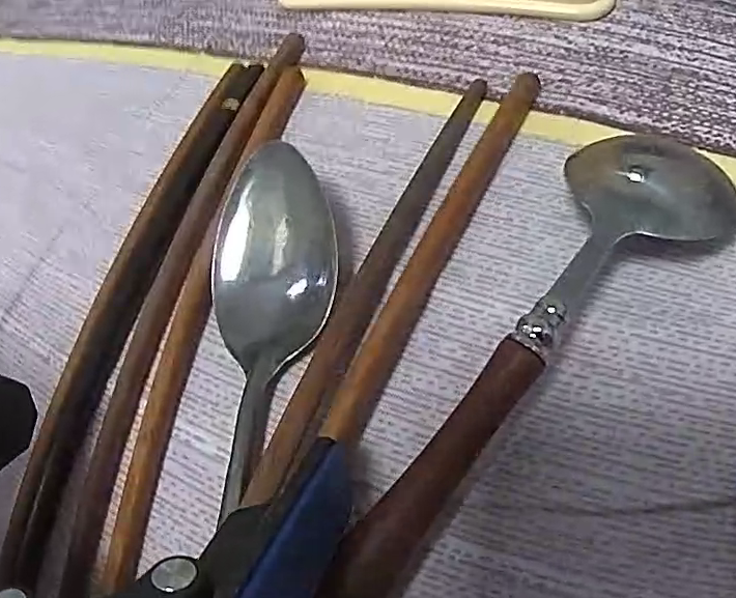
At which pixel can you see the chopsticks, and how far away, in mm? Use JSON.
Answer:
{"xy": [159, 300], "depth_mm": 165}

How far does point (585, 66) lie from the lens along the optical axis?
184 millimetres

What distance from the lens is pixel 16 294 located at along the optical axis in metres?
0.19

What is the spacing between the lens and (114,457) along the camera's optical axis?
14.5 cm

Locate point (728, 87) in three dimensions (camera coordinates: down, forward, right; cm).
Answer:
(-6.7, 16.7, 10.9)

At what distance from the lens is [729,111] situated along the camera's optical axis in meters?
0.16

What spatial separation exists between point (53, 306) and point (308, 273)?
0.09 m

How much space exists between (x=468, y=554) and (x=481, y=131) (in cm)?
11.6

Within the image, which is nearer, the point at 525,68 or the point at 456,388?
the point at 456,388

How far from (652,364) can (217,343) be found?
0.10 metres

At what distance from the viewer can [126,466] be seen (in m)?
0.14

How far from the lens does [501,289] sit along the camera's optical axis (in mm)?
147

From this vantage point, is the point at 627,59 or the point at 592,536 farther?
the point at 627,59

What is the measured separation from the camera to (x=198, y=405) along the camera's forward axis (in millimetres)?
149

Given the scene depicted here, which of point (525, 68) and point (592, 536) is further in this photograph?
point (525, 68)

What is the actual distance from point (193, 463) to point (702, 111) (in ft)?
0.56

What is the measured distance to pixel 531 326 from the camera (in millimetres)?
127

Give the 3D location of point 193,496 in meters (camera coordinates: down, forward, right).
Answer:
(0.044, 0.137, -0.042)
